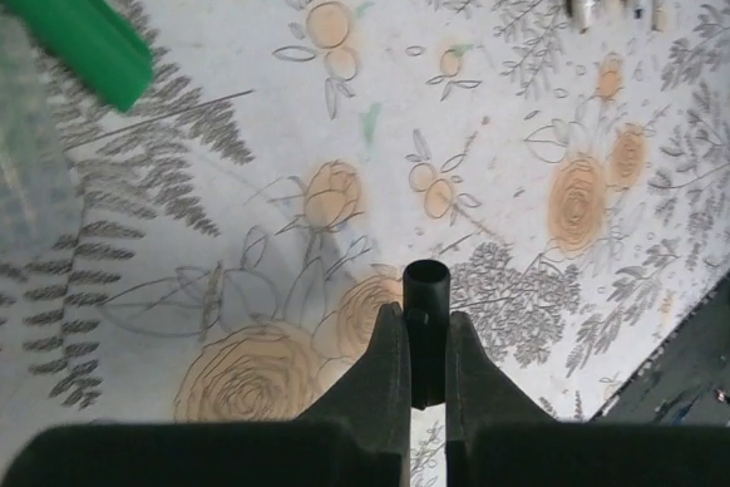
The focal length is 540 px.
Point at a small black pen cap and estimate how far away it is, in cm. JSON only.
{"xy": [425, 290], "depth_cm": 12.2}
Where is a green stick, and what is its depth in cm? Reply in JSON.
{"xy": [59, 14], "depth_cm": 9.3}
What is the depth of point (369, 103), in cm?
14.9
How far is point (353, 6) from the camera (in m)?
0.142
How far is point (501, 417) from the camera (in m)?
0.078
